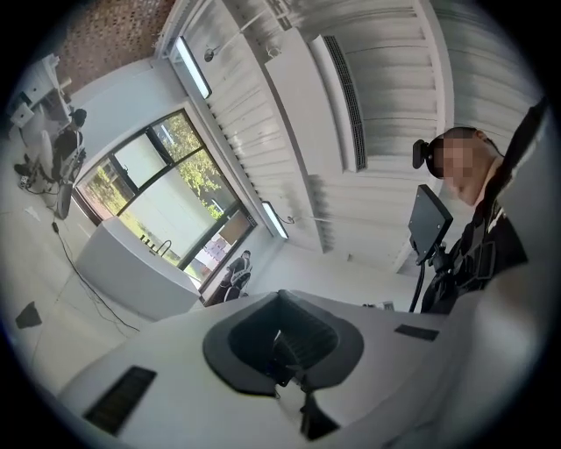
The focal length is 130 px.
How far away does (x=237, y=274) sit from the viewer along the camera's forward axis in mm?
4104

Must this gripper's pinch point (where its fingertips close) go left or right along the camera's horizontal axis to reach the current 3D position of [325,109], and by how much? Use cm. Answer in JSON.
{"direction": "right", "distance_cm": 63.9}

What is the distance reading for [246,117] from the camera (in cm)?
301.6

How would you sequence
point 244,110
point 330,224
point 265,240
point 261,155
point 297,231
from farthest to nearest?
point 265,240
point 297,231
point 330,224
point 261,155
point 244,110

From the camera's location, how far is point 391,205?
2735 mm

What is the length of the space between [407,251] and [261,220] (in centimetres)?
592.6

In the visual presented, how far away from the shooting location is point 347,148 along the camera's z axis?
6.711 ft

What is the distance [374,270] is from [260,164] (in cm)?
599.6

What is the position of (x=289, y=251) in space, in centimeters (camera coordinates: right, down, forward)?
(21.6, 143.8, 655.1)

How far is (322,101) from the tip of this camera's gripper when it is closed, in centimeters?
256.3

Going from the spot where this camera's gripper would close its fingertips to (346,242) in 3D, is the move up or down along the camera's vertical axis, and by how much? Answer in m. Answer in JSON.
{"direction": "down", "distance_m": 0.716}

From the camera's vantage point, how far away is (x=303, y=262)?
5.900m

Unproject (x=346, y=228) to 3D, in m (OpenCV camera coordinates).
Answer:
(2.069, 0.197, 4.252)

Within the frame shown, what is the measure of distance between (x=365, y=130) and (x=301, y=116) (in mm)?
1223

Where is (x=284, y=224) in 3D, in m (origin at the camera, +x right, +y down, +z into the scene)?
(-0.044, 0.108, 6.186)

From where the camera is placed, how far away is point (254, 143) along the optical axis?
362.4cm

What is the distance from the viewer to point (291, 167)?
11.960 feet

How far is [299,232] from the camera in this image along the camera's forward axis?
19.662 feet

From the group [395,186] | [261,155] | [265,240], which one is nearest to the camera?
[395,186]

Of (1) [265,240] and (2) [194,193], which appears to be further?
(1) [265,240]

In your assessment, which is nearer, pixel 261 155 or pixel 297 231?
pixel 261 155

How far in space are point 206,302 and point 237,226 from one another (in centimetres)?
345.0

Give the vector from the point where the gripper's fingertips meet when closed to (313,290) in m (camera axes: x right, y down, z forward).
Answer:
(1.111, 2.681, 4.811)

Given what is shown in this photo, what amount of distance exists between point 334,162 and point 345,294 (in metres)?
4.640

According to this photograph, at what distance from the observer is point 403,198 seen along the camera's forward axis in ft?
7.893

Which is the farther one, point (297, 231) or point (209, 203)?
point (297, 231)

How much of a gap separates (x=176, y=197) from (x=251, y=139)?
3.128 metres
